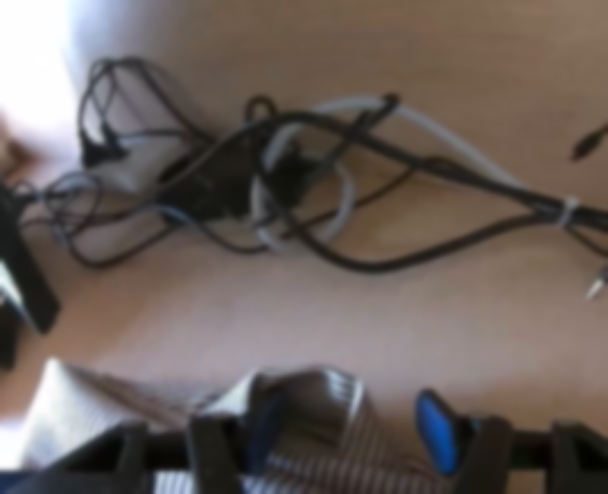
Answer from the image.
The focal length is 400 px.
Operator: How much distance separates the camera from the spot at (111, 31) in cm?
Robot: Approx. 31.7 cm
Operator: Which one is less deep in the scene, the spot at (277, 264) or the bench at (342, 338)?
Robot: The bench at (342, 338)
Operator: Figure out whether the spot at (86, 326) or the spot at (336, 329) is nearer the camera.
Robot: The spot at (336, 329)
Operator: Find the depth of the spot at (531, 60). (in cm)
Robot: Approx. 17.2 cm
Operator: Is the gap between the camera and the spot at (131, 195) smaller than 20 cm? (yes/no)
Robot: No
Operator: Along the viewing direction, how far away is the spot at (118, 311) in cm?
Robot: Approx. 24.6 cm
